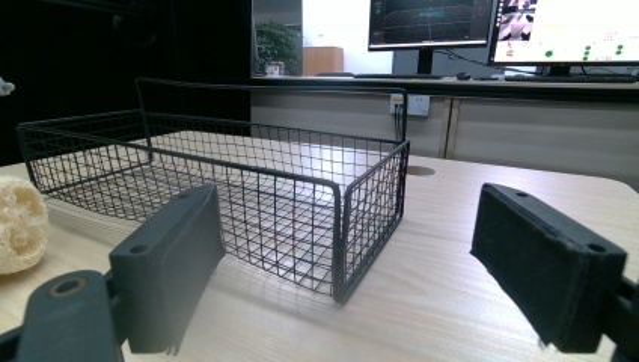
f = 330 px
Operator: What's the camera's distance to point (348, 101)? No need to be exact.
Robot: 114 cm
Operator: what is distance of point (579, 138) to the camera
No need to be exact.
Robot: 83 cm
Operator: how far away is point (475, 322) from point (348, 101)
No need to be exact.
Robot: 102 cm
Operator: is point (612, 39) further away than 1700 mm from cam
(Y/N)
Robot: N
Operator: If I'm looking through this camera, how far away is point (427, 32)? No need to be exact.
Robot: 106 cm
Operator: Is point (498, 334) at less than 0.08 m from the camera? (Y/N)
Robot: N
